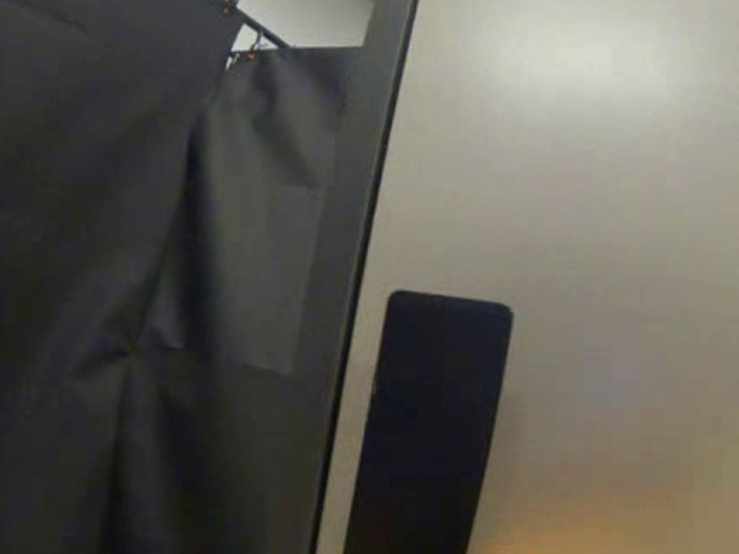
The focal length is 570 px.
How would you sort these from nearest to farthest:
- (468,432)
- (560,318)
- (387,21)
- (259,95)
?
1. (468,432)
2. (560,318)
3. (387,21)
4. (259,95)

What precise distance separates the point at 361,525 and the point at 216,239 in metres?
0.923

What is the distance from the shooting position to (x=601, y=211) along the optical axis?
5.92 inches

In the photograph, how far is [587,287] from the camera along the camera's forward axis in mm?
147

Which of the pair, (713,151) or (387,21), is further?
(387,21)

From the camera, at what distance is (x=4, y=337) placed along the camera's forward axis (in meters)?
0.684

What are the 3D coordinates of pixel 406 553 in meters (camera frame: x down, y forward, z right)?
(0.076, 0.117, 0.008)

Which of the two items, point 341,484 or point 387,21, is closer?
point 341,484

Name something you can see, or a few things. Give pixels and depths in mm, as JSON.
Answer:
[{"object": "handle", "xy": [418, 465], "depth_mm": 121}]

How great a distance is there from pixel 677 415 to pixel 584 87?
4.70 inches

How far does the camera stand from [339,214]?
0.178 m

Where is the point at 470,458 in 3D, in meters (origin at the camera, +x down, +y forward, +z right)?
(0.047, 0.118, 0.023)

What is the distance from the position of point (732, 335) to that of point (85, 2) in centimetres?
114.5

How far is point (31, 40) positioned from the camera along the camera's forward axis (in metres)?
0.739

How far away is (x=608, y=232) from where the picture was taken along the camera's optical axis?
148 millimetres

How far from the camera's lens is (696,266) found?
13.7cm

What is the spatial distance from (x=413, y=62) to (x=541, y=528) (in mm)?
179

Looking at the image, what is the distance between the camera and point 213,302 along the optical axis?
3.081 ft
